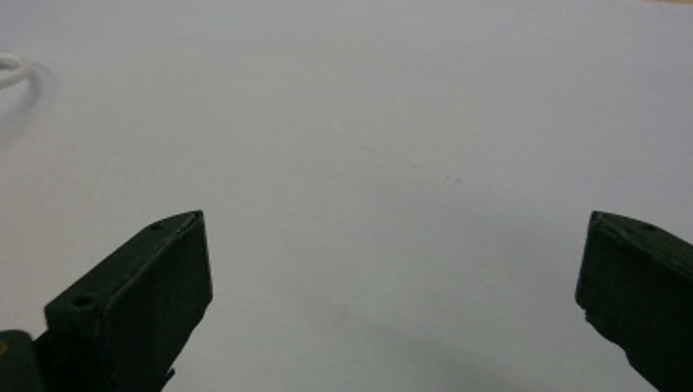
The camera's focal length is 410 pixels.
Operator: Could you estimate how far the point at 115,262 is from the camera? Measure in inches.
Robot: 2.8 inches
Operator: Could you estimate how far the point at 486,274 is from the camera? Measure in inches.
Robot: 5.9 inches
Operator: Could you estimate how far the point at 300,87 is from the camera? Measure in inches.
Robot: 9.9 inches
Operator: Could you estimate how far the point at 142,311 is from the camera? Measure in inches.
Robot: 2.7 inches
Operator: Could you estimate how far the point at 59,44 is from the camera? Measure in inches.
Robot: 13.0 inches
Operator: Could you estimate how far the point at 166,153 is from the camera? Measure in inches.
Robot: 8.6 inches
